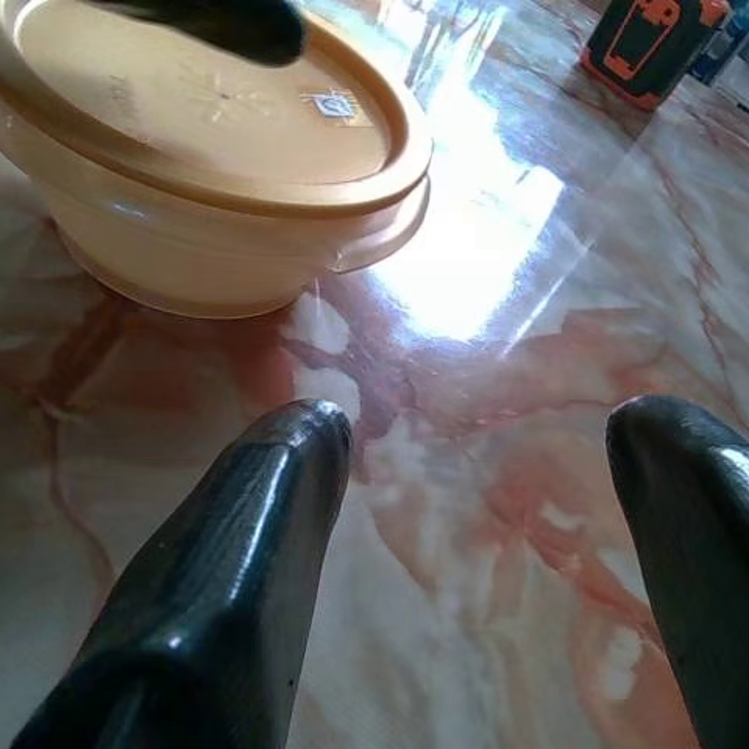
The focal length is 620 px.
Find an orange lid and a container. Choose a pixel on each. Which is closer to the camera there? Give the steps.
Orange lid: pixel (319, 136), depth: about 17.8 cm
Container: pixel (208, 180), depth: about 13.1 cm
Depths: 13.1 < 17.8
Closer: container
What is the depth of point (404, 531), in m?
0.167
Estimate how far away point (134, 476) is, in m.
0.145
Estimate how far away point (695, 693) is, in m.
0.076
